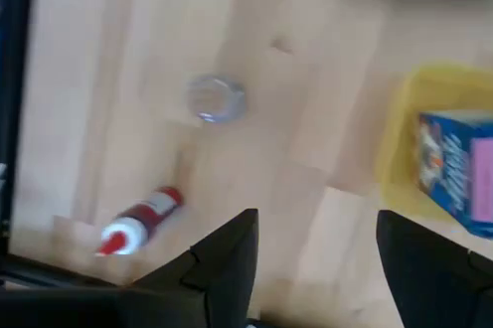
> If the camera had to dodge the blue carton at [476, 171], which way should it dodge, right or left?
left
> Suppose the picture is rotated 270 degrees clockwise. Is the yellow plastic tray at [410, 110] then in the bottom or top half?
top
